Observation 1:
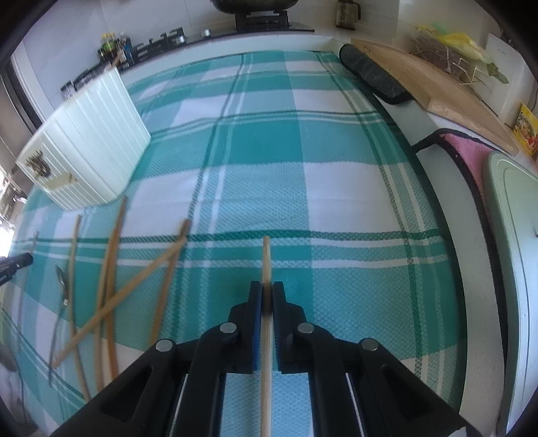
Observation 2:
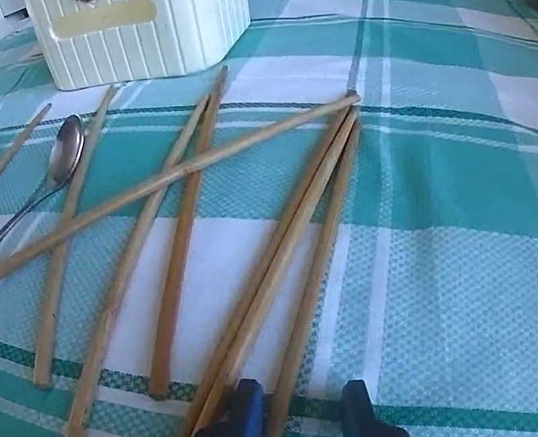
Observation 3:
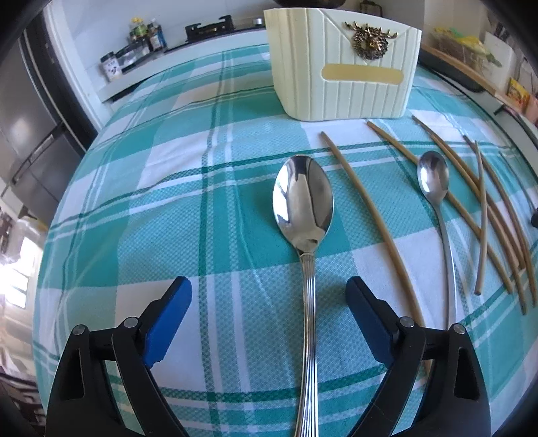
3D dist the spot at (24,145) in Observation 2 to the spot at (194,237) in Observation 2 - 184 millimetres
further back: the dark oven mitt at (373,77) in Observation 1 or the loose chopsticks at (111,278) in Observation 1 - The dark oven mitt
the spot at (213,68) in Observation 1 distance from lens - 352 millimetres
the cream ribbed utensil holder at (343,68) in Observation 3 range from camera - 144 millimetres
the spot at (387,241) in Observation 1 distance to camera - 139 millimetres
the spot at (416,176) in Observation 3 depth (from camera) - 147 millimetres
